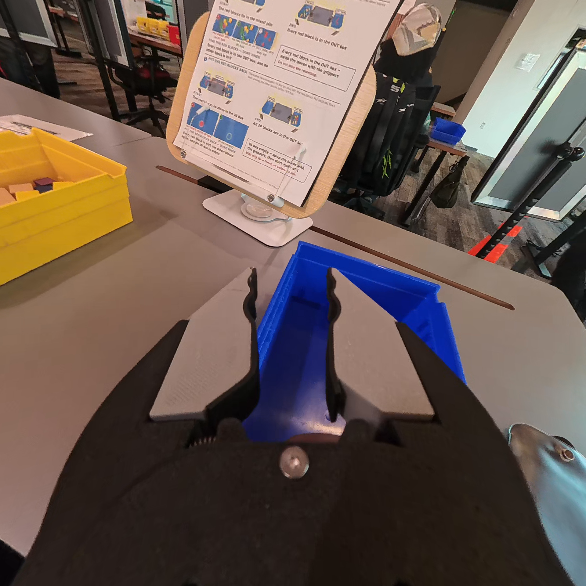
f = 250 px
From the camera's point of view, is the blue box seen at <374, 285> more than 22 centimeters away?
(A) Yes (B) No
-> (A)
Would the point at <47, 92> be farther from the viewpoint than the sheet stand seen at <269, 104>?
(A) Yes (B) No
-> (A)
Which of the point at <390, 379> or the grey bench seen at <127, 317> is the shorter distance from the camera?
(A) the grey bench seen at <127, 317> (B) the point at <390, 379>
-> (B)
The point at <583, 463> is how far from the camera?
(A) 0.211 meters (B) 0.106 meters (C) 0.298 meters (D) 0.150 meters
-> (C)
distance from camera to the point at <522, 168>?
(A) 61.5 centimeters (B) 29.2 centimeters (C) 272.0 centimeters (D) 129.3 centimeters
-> (A)
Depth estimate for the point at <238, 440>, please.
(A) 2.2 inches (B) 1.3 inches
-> (A)
